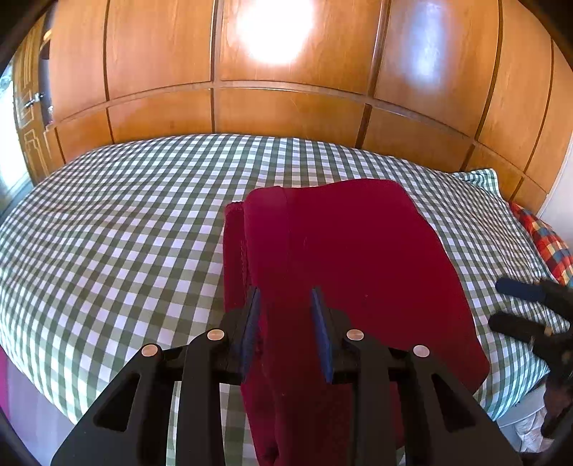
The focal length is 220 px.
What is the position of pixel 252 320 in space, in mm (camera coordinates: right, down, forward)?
(-14, 36, 92)

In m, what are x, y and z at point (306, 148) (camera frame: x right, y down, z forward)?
(0.052, -0.205, 0.468)

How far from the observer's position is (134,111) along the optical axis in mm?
471

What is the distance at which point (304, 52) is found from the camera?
0.38 metres

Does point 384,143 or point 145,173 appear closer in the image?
point 145,173

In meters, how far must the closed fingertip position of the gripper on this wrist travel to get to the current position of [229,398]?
0.10

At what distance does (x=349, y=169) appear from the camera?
42.2 centimetres

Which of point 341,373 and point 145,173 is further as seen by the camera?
point 145,173

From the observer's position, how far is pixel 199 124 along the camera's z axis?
523 millimetres

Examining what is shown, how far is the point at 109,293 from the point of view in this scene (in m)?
0.18

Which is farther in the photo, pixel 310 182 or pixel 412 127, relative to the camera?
pixel 412 127

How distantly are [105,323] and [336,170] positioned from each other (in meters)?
0.44

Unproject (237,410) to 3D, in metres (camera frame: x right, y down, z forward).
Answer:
(-0.034, 0.128, 0.124)

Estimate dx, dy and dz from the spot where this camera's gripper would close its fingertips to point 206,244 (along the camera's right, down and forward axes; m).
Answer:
(-0.090, -0.028, 0.119)

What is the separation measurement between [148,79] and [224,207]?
19.97 inches

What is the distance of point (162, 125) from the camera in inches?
20.34

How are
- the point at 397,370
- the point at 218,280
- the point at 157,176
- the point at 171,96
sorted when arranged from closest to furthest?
the point at 397,370 < the point at 218,280 < the point at 157,176 < the point at 171,96

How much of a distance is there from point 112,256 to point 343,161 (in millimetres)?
456

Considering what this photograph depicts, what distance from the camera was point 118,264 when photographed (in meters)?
0.21

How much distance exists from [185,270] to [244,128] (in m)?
0.46

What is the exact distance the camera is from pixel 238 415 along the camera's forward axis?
121mm

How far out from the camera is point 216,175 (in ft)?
1.19

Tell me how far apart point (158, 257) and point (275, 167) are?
0.26m

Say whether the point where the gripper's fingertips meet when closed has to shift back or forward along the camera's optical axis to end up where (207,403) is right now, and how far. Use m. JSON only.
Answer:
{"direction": "back", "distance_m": 0.085}

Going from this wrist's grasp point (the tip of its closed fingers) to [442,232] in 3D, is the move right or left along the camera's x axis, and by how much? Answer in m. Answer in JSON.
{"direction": "right", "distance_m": 0.280}

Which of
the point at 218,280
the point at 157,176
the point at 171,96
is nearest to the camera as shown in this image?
the point at 218,280

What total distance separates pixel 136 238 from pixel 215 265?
0.12m
